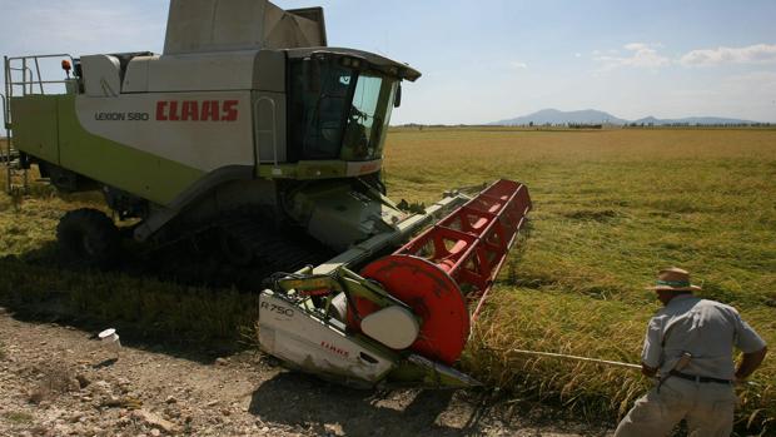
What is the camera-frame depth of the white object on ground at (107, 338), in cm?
426.2
